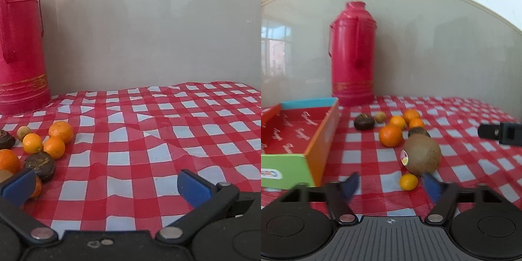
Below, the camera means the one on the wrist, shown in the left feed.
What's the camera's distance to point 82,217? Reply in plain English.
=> Seen from the camera, point 82,217 lies at a depth of 20.4 centimetres.
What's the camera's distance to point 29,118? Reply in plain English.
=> Seen from the camera, point 29,118 lies at a depth of 43.2 centimetres.
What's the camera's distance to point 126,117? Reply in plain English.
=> Seen from the camera, point 126,117 lies at a depth of 40.4 centimetres.
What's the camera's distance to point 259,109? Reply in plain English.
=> Seen from the camera, point 259,109 lies at a depth of 42.3 centimetres.
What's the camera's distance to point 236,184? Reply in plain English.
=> Seen from the camera, point 236,184 lies at a depth of 22.5 centimetres.
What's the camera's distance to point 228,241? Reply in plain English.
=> Seen from the camera, point 228,241 lies at a depth of 5.3 centimetres.
